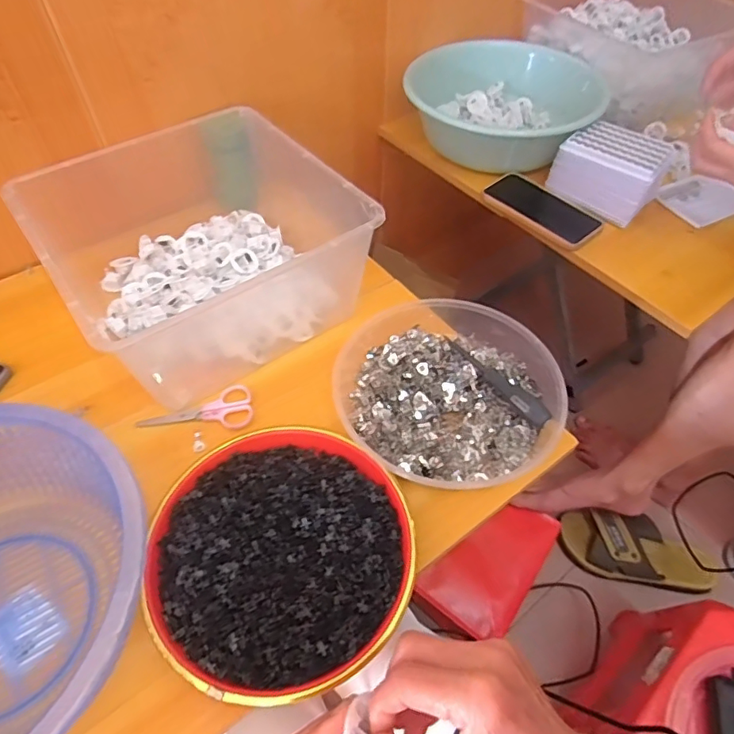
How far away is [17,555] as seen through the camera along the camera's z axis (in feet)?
1.463

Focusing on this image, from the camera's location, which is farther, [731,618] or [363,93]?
[363,93]

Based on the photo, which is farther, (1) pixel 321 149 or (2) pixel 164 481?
(1) pixel 321 149

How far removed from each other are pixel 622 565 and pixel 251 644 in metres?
0.729

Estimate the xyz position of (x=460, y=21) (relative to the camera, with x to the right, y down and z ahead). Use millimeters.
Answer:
(152, -564, 847)

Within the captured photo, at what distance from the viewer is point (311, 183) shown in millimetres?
591

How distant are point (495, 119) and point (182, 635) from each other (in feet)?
2.672

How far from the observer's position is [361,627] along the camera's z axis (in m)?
0.396

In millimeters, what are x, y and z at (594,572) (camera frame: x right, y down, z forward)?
(393, 354, 895)

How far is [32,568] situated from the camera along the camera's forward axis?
1.440ft

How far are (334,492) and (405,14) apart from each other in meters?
0.714

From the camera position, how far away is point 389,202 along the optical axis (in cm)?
115.8

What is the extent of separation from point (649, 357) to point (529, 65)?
677mm

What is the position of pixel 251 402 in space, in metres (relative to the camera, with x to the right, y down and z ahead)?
(-0.120, 0.037, 0.540)

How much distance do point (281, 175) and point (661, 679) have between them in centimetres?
75.3

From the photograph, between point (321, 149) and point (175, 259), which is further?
point (321, 149)

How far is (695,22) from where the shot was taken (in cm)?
85.4

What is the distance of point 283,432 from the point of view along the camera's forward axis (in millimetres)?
504

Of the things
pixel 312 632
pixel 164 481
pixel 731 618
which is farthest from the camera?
pixel 731 618

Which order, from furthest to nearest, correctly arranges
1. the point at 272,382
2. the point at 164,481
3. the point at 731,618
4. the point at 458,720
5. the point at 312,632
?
1. the point at 731,618
2. the point at 272,382
3. the point at 164,481
4. the point at 312,632
5. the point at 458,720

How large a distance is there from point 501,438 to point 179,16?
1.945ft

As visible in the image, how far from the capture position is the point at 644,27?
2.858 feet

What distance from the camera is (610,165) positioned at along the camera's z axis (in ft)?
2.208
